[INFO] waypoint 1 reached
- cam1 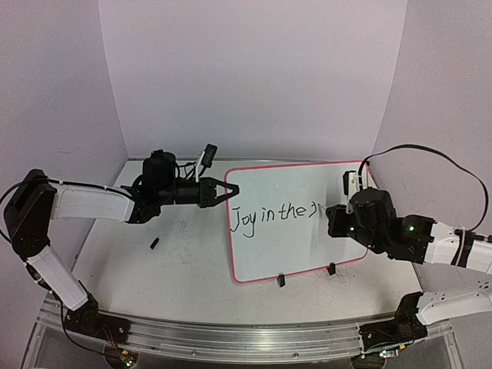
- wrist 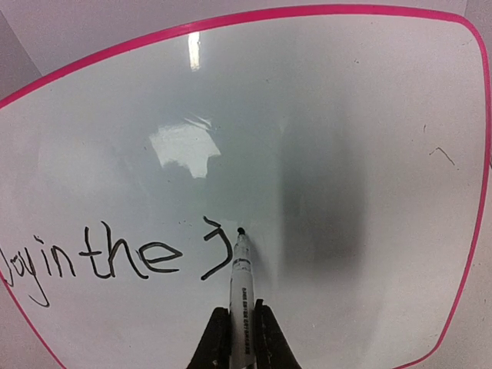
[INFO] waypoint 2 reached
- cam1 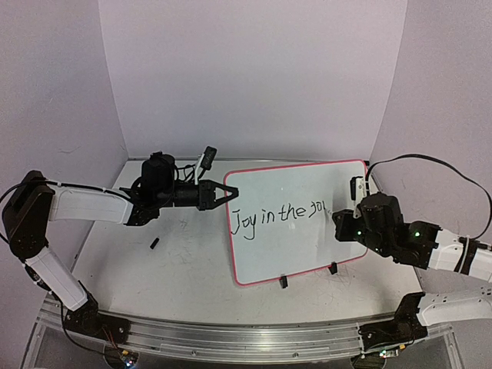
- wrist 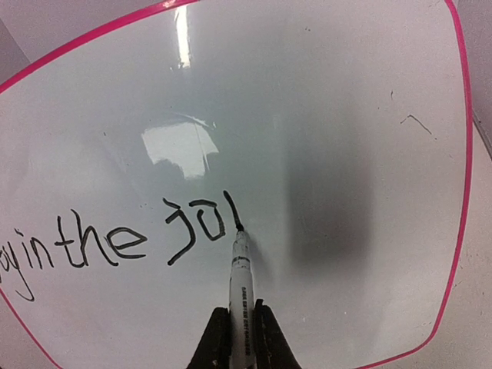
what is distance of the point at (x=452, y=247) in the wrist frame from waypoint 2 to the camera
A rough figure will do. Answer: 6 inches
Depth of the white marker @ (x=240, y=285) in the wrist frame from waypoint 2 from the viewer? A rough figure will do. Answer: 4 inches
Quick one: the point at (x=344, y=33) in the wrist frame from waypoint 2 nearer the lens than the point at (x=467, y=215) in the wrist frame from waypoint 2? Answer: Yes
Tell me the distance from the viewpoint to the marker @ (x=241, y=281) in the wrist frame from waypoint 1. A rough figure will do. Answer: 4 inches
